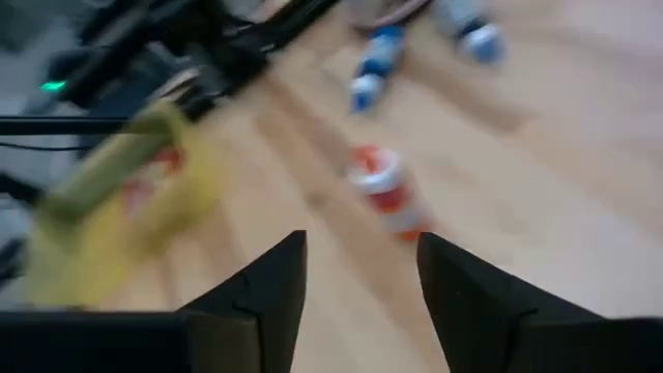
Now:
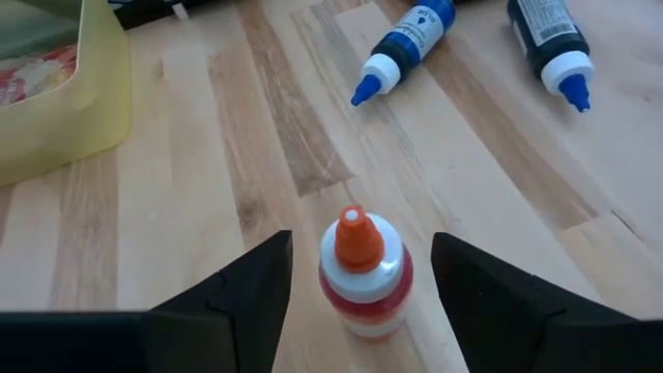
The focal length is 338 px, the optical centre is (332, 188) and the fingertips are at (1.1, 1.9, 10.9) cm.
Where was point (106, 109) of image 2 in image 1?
[208, 174]
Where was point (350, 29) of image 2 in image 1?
[337, 68]
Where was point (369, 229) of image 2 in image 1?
[380, 159]
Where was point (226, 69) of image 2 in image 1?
[265, 125]
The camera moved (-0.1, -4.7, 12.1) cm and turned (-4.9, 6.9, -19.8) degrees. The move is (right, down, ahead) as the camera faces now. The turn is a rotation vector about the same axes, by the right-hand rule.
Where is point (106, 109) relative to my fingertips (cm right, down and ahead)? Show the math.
In image 1: (208, 174)
Lens distortion: small
With the camera's turn undone = (208, 174) rotated by (4.9, -6.9, 19.8) degrees = (177, 93)
Disparity in x = 177 - 106 = 71 px
Pixels from centre = 177 - 332 = -155 px
Depth = (focal length * move right - pixels from centre * move ahead) / disparity = (338 * (-0.1) - (-155) * 12.1) / 71 = (-33.8 - (-1875.5)) / 71 = 1841.7 / 71 = 25.9 cm
Right of the camera ≈ -17.6 cm
Down from the camera ≈ -6.2 cm
From the fingertips = (right, down, depth) - fingertips = (-17.6, -6.2, 25.9) - (1.1, 1.9, 10.9) = (-18.7, -8.1, 15.0) cm
Between the fingers? no
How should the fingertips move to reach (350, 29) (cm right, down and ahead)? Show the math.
In image 1: (337, 68)
Lens distortion: small
With the camera's turn undone = (337, 68) rotated by (4.9, -6.9, 19.8) degrees = (343, 37)
Disparity in y = 37 - 29 = 8 px, too small to triangulate
Depth ≈ 31.6 cm
Right of the camera = (x - centre x) * depth / focal length = (350 - 332) * 31.6 / 338 = 1.7 cm
Down from the camera = (y - centre y) * depth / focal length = (29 - 188) * 31.6 / 338 = -14.9 cm
From the fingertips = (right, down, depth) - fingertips = (1.7, -14.9, 31.6) - (1.1, 1.9, 10.9) = (0.6, -16.8, 20.7) cm
Between the fingers? no
